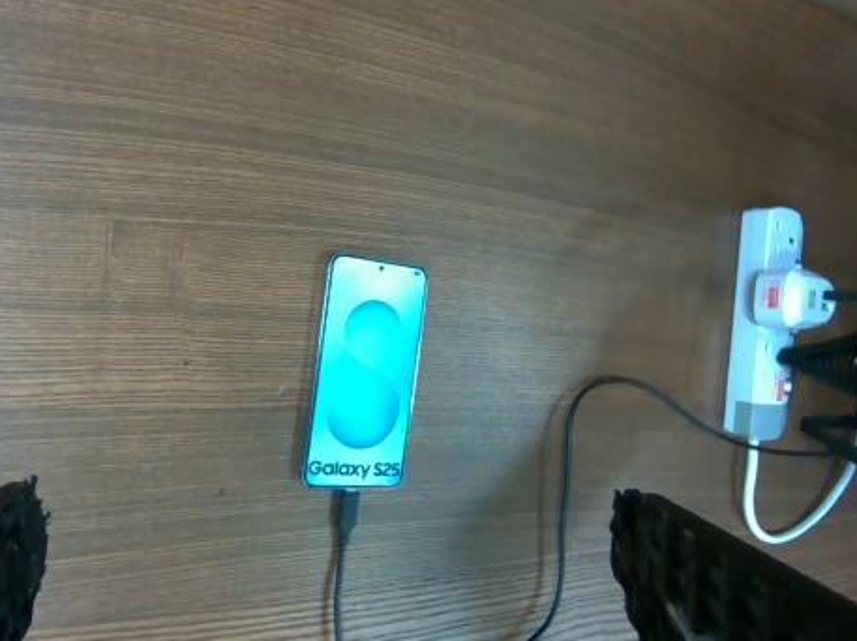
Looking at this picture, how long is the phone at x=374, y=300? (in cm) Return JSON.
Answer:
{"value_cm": 14.5}
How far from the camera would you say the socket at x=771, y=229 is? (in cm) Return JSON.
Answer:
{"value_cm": 52.9}
